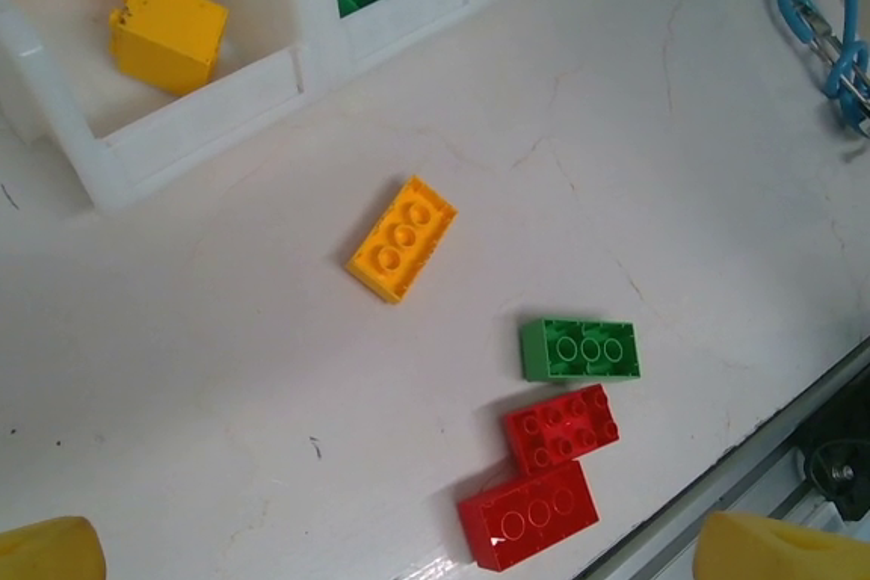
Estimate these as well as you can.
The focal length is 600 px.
[request] Suppose the orange brick at column 402, row 239 slid a tiny bit left within the picture. Would its on-screen distance from the green brick at column 580, row 349 grow?
[reply] Yes.
[request] Leave the leftmost of the two items and take the other. Which one gets taken, the green brick at column 580, row 349 or the orange brick at column 402, row 239?
[reply] The green brick.
